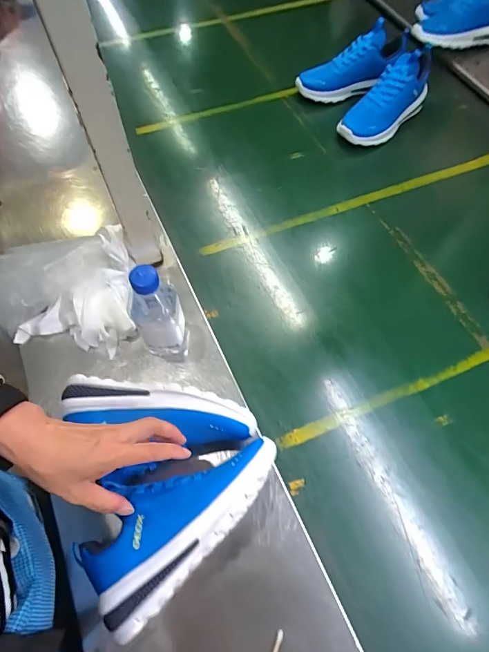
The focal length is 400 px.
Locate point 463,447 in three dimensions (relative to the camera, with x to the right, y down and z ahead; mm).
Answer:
(297, 164, 537)

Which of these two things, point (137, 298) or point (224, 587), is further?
point (137, 298)

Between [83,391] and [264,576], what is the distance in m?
0.295

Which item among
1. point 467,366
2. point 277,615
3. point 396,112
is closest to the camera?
point 277,615

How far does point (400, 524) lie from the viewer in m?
0.494

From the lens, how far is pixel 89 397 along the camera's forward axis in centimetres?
45.9

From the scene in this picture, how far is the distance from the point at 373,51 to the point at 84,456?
2.890 feet

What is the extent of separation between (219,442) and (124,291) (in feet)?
0.918

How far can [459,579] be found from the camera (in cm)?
46.9

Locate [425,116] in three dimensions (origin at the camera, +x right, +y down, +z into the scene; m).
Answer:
(0.380, -0.441, 0.834)

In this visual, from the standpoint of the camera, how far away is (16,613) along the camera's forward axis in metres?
0.336

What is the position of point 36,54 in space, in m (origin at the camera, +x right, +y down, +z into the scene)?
(-0.518, -0.674, 0.986)

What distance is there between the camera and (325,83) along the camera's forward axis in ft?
2.621

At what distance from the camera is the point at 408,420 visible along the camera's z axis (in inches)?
21.69

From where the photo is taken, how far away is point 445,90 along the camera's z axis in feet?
2.772

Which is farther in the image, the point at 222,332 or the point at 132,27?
the point at 132,27

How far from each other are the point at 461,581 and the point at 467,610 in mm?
27

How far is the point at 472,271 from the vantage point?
1.120m

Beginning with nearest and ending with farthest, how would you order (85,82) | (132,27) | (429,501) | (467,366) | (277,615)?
1. (85,82)
2. (277,615)
3. (429,501)
4. (467,366)
5. (132,27)

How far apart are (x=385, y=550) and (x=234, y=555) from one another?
0.601ft

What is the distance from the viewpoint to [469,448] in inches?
21.13

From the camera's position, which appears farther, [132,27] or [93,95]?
[132,27]

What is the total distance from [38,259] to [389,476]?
0.550 metres
